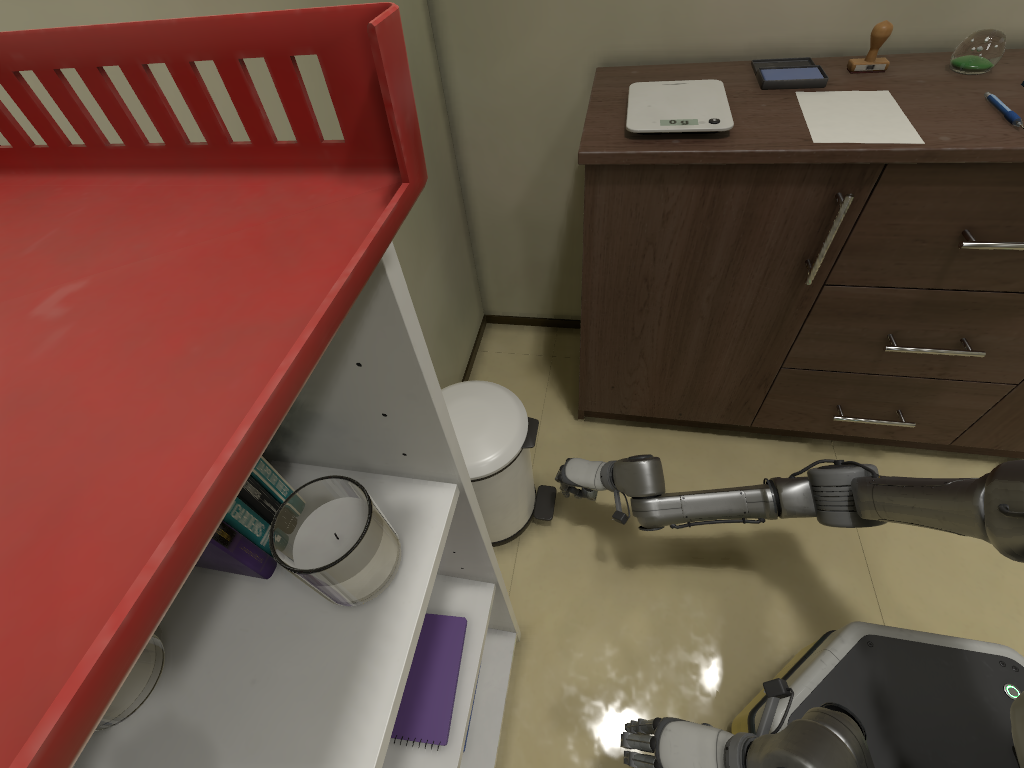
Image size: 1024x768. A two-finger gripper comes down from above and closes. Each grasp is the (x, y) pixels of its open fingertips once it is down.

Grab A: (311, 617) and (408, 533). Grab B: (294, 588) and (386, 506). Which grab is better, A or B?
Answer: B

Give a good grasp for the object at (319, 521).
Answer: [[306, 593], [388, 512]]

